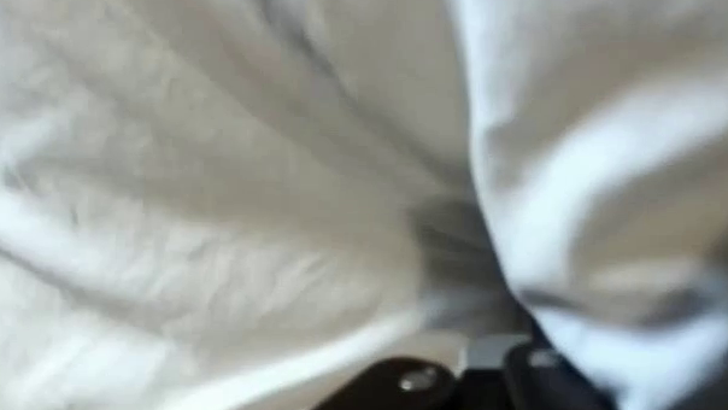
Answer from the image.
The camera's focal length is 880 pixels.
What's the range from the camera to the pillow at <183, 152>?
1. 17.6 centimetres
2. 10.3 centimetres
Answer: 1
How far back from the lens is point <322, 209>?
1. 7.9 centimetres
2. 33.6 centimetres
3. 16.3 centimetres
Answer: 3
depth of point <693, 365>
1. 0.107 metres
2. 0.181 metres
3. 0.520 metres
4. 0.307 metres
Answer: 1
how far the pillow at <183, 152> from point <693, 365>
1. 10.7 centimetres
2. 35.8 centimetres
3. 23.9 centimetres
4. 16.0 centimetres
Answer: 1
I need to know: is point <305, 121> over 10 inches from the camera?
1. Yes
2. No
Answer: 2
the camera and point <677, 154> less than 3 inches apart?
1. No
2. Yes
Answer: 1
